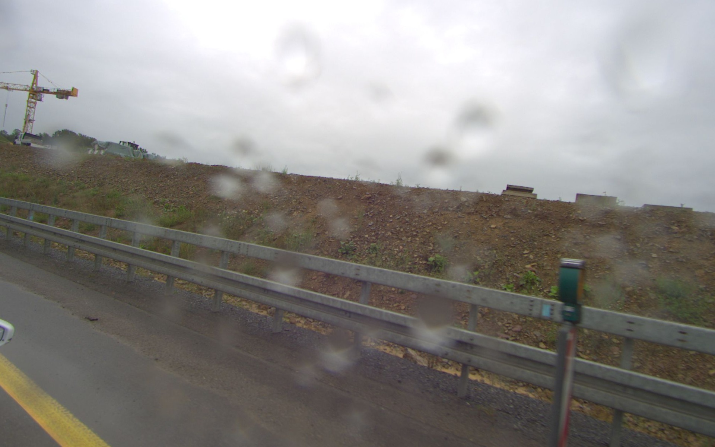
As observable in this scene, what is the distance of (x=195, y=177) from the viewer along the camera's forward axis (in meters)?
20.9

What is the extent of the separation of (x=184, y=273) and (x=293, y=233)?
6428 mm

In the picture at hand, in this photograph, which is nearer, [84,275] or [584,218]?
[84,275]

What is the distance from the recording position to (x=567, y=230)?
10599 millimetres

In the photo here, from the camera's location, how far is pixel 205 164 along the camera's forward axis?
2344cm

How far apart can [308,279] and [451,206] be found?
572 cm

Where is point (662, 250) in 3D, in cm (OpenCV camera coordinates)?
(754, 40, 913)

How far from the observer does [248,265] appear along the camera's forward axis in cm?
1172

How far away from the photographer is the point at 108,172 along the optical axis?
25.0 m

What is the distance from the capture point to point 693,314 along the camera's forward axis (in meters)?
7.42

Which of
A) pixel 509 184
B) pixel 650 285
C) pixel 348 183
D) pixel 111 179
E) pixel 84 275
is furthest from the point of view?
pixel 111 179

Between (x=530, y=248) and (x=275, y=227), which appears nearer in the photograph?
(x=530, y=248)

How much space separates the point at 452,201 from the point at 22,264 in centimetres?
1189

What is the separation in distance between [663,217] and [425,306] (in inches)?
287

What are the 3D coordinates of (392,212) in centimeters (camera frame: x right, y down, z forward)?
(122, -75, 1360)

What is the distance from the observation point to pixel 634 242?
31.5ft

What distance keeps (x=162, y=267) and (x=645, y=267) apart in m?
10.4

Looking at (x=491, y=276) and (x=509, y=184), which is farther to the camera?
(x=509, y=184)

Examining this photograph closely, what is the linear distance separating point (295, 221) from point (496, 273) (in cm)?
782

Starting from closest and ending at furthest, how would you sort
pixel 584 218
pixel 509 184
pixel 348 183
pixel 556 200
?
pixel 584 218 → pixel 556 200 → pixel 509 184 → pixel 348 183

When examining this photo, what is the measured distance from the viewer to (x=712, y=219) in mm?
9834

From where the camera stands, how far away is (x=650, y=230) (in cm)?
993

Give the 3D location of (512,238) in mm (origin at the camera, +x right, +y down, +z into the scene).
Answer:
(4497, 142, 10756)
